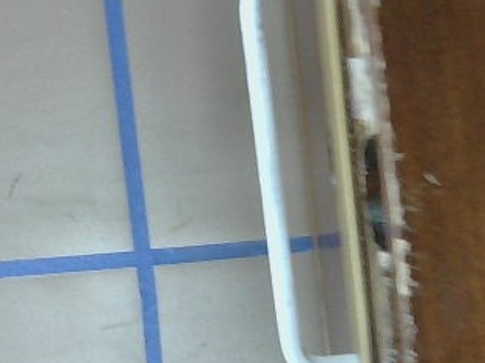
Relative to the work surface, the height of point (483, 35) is eight inches.
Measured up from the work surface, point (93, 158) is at zero inches.
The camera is sixteen inches above the work surface.
